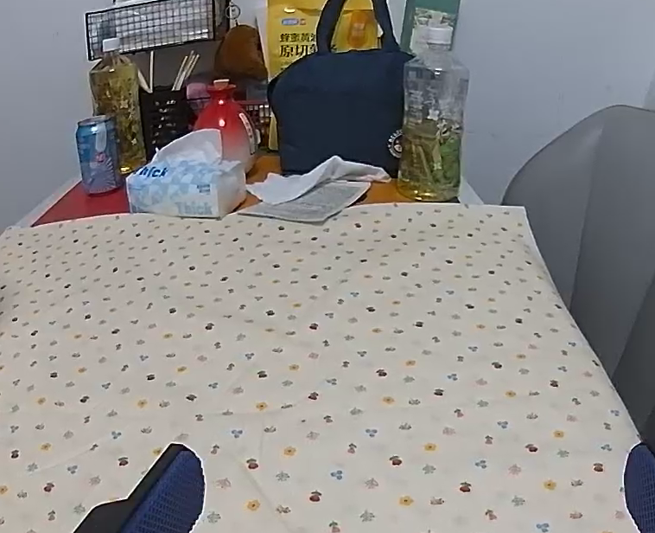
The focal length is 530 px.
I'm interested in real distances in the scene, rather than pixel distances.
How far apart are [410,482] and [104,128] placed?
67.7 centimetres

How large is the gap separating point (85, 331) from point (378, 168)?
0.476 m

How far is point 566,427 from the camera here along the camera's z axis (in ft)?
1.069

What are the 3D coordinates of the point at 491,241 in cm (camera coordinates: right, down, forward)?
(18.6, -2.9, 58.8)

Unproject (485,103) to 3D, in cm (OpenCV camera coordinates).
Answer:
(32.5, -35.1, 105.9)

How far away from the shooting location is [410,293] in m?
0.490

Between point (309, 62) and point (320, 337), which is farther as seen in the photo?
point (309, 62)

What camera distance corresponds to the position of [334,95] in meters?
0.727

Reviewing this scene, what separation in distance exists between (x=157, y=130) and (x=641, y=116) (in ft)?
2.627

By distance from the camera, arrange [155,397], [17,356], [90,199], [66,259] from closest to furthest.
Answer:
[155,397] < [17,356] < [66,259] < [90,199]

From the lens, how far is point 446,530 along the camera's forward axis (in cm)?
26.3

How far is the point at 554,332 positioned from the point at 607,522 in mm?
201

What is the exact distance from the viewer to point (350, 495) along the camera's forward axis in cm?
29.0

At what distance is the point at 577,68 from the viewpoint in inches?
40.01

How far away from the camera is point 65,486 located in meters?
0.292

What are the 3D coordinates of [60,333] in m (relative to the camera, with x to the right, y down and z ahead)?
(-0.248, 0.057, 0.443)

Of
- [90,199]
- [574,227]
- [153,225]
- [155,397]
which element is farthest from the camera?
[90,199]

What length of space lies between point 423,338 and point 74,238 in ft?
1.513

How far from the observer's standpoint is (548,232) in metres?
0.715

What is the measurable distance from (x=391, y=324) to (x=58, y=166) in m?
0.956

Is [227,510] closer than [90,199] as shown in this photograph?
Yes

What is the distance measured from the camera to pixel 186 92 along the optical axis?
2.993ft

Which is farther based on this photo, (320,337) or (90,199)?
(90,199)
